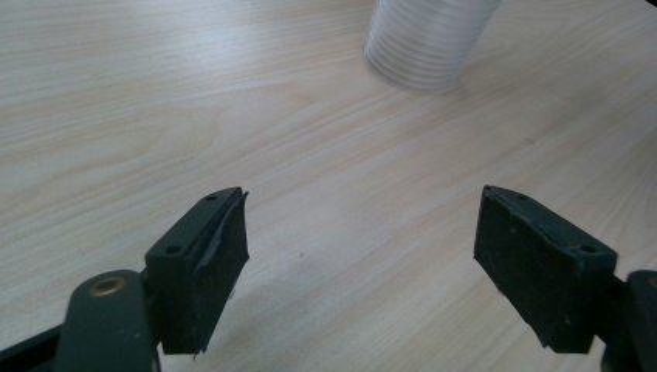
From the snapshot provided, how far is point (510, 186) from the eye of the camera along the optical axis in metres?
0.197

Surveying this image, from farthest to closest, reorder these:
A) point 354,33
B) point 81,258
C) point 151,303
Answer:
1. point 354,33
2. point 81,258
3. point 151,303

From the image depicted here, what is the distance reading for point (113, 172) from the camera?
0.496ft

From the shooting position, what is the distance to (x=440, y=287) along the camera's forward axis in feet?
0.502

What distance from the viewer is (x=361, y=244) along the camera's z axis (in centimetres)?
15.7

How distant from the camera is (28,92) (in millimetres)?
165

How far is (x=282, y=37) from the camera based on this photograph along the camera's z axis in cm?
23.1

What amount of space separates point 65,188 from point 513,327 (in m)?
0.205

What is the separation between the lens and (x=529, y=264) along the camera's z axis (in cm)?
7.6

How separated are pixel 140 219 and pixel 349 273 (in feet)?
0.304

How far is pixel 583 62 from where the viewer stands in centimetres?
30.3

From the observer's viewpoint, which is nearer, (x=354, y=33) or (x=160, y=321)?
(x=160, y=321)

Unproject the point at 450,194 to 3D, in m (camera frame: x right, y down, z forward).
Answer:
(0.067, 0.004, 0.185)

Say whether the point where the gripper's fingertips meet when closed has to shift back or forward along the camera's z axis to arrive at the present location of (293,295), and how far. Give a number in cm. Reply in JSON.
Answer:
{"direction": "forward", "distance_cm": 2.5}

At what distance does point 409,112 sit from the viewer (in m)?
0.215

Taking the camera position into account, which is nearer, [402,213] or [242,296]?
[242,296]

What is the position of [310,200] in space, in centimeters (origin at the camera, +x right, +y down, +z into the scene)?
(-0.9, 0.7, 16.4)

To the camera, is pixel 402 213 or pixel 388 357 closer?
pixel 388 357

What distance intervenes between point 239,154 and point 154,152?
40 millimetres

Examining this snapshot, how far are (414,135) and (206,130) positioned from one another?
0.119 meters

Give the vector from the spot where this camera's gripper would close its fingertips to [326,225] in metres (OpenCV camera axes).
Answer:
(-0.011, 0.011, 0.045)

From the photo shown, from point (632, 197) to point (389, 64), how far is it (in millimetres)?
179

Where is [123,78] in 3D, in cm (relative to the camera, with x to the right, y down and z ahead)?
(-11.2, -5.9, 18.2)

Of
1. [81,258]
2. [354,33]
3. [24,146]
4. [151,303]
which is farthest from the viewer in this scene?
[354,33]

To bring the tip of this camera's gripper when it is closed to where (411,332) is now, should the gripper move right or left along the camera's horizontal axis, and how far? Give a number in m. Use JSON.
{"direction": "right", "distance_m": 0.025}

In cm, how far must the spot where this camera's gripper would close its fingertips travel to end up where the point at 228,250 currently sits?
4.7

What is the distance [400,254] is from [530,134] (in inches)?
5.65
